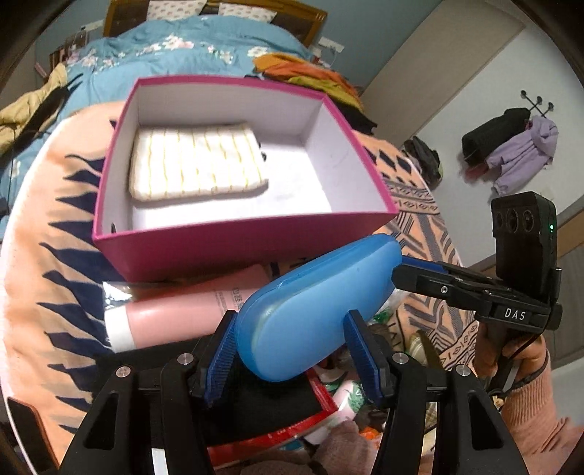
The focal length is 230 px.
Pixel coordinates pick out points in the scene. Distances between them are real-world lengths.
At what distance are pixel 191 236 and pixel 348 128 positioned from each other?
261 millimetres

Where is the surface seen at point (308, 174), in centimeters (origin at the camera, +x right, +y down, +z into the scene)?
(2.6, -13.7, 35.4)

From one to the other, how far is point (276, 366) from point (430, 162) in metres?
1.66

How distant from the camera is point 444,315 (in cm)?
38.2

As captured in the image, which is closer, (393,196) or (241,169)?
(241,169)

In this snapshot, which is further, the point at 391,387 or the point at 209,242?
the point at 209,242

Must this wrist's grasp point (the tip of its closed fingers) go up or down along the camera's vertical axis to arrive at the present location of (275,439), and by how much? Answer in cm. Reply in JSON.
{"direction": "down", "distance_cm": 10.4}

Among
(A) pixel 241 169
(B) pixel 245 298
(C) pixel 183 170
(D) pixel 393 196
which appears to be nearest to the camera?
(B) pixel 245 298

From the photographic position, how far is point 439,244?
0.47 meters

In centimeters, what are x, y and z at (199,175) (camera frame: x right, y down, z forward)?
(-11.7, -10.2, 24.8)

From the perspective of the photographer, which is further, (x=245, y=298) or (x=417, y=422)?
(x=245, y=298)

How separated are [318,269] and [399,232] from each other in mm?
353

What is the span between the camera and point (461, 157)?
1.18 meters

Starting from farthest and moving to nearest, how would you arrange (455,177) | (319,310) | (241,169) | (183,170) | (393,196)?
(455,177), (393,196), (241,169), (183,170), (319,310)

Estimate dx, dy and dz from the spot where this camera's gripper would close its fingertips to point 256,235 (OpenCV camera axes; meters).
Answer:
(-0.029, -0.053, 0.050)

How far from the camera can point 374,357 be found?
0.249ft

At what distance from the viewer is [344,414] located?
0.18 meters

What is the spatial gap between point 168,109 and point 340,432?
0.43m

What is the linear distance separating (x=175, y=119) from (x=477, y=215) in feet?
5.58

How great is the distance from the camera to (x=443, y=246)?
18.84 inches

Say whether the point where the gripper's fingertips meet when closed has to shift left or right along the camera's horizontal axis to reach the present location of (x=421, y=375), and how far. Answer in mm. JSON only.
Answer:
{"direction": "right", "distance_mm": 46}

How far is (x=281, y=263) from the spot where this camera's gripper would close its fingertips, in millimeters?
145

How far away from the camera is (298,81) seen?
0.68 metres

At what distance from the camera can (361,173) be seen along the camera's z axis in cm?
27.5

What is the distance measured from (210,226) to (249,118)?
26.1 centimetres

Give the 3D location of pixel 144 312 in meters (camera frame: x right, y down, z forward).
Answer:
(-0.124, 0.046, 0.154)

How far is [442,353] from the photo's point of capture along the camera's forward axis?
344mm
